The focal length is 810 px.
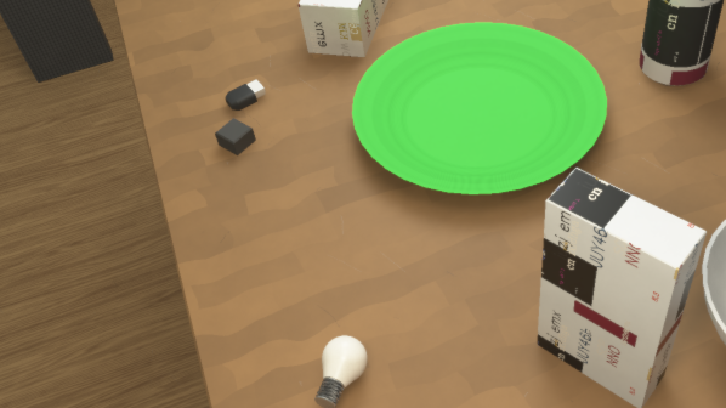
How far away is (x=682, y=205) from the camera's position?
2.246ft

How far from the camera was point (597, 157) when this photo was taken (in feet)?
2.405

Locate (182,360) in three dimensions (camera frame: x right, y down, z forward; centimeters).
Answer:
(-35.9, 31.1, 165.2)

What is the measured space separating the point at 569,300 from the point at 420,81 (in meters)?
0.346

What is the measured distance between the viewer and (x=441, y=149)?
75.8 centimetres

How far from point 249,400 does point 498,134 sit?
1.096 ft

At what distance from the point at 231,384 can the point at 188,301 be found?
0.091 m

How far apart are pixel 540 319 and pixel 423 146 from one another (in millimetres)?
236

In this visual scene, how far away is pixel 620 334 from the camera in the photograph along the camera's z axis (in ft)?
1.730

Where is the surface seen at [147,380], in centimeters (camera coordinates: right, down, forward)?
(-42.3, 34.6, 163.2)

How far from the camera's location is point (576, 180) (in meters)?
0.497

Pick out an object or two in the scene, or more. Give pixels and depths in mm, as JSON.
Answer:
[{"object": "plug", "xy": [244, 95], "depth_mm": 829}, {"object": "box", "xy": [613, 283], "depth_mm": 497}]

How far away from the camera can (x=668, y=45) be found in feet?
2.443

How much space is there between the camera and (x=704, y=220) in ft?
2.204

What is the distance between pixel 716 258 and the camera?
0.593 m
